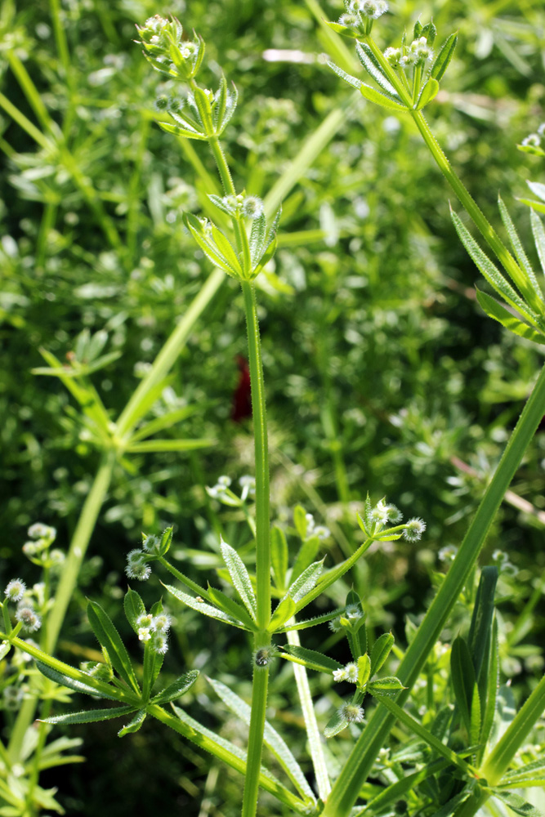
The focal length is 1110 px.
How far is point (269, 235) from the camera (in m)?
0.198
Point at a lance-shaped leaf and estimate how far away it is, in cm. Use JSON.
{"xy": [268, 738], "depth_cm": 22.6}
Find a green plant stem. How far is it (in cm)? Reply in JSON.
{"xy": [259, 457], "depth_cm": 19.8}
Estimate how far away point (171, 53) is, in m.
0.189
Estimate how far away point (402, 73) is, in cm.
19.9
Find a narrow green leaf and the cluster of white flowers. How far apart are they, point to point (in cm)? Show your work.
Narrow green leaf: at (490, 686), depth ≈ 21.6 cm
Cluster of white flowers: at (410, 54), depth ≈ 19.5 cm
Offset in the image plane ≈ 11.8 cm
Depth offset = 21.6 − 19.5 = 2.1 cm
Distance = √(offset in the image plane² + depth offset²) = √(11.8² + 2.1²) = 12.0 cm
